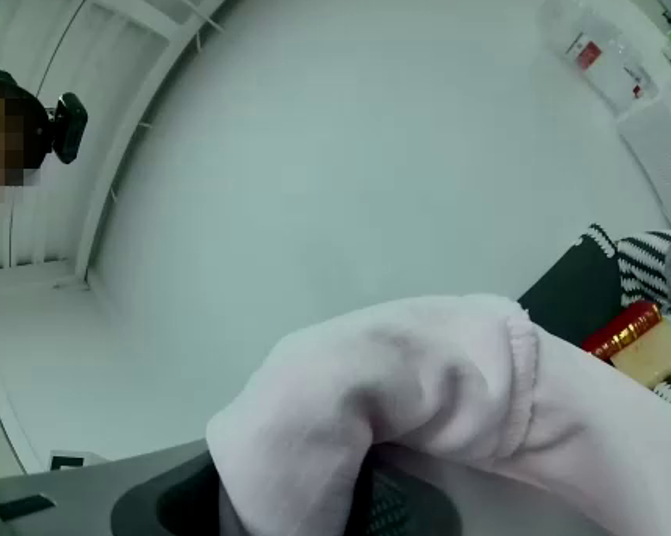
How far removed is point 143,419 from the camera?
947 millimetres

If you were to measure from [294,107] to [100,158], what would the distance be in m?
1.380

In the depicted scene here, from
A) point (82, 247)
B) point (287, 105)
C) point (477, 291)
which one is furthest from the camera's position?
point (82, 247)

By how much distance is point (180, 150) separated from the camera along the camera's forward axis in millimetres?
1147

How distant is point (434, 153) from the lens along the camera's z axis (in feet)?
2.886

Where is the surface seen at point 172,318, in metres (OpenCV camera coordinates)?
(-0.977, 0.276, 1.186)

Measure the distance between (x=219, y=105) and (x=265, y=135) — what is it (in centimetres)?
38.3

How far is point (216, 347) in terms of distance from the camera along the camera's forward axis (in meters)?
1.118

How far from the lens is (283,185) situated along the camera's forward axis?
1.017m

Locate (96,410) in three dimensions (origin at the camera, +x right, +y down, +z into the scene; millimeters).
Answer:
(-1380, 787, 769)

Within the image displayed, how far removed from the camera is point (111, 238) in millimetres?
1297

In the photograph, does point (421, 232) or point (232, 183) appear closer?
point (421, 232)

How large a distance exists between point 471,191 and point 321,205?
0.574 m

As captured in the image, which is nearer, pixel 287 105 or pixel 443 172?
pixel 443 172

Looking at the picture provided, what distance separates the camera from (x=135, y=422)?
2.932ft

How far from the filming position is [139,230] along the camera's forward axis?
1221mm

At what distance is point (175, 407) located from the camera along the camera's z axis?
1.190 metres

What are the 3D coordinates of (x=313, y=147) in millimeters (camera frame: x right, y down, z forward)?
(-78, -514, 984)

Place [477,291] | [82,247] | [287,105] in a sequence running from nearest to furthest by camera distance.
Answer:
1. [477,291]
2. [287,105]
3. [82,247]

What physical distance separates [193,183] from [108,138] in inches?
33.07

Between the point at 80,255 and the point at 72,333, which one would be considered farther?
the point at 80,255

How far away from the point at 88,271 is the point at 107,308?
0.443 meters

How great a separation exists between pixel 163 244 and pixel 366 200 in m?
1.148
